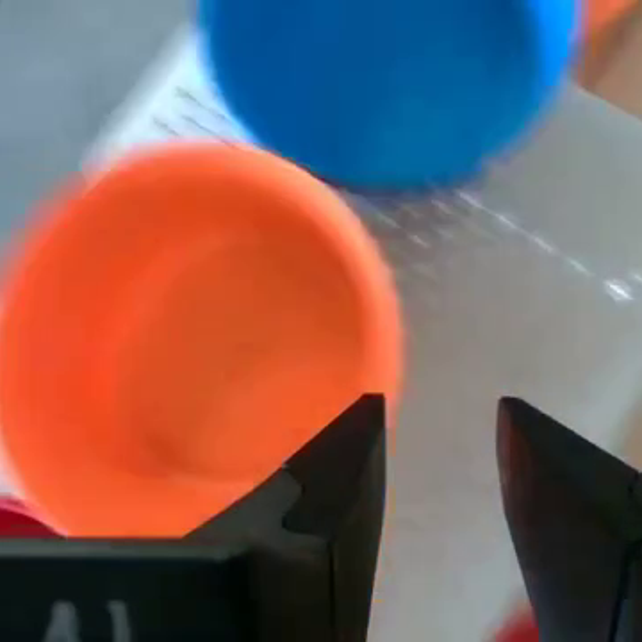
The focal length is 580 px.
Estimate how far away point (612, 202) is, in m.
0.21
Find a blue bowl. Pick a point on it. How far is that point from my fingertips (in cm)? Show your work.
Where the fingertips would meet: pixel (453, 426), depth ≈ 11.0 cm
Blue bowl: pixel (380, 81), depth ≈ 20.5 cm
Forward = object depth − fingertip depth = 20.5 − 11.0 = 9.5 cm
Right of the fingertips ≈ -1.7 cm
Down from the fingertips ≈ -10.6 cm
Straight-line distance = √(forward² + right² + down²) = √(9.5² + (-1.7)² + (-10.6)²) = 14.3 cm
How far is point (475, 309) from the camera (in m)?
0.21
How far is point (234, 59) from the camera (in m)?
0.18
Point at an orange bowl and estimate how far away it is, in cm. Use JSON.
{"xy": [182, 339], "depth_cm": 20.7}
